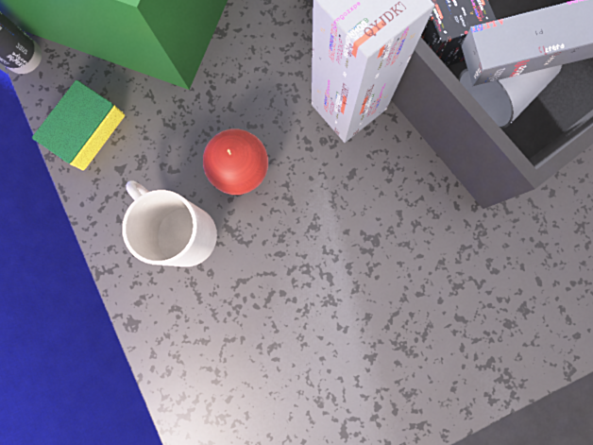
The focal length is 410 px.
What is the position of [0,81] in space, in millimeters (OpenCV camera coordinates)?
(-916, -436, 1281)

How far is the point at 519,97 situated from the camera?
45.6 centimetres

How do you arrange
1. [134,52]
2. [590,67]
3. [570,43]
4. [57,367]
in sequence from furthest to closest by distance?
[57,367] > [590,67] > [134,52] > [570,43]

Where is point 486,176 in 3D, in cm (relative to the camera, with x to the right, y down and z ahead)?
(21.1, -5.1, 45.9)

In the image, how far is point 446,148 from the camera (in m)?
0.498

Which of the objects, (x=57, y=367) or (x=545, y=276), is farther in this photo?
(x=57, y=367)

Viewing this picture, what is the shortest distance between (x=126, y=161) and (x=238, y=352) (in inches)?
11.22

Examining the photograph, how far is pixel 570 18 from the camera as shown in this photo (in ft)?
1.347

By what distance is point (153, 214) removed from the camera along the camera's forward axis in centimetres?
48.8

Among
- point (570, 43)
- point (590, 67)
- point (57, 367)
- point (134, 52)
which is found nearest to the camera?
point (570, 43)

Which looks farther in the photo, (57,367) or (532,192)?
(57,367)

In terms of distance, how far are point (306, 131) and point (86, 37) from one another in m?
0.290

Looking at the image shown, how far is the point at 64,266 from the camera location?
1.137 m

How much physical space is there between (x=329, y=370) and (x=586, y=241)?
13.96 inches

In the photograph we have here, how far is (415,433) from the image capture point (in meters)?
0.486

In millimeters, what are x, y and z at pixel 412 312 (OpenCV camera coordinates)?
(141, 109, 504)

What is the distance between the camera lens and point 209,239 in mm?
485

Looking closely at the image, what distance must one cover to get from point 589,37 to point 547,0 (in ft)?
0.607

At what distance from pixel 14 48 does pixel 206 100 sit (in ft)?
0.790

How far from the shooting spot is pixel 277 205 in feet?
1.725

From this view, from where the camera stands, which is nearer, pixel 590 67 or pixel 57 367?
pixel 590 67

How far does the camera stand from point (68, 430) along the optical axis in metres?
0.860

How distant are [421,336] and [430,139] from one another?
243 mm
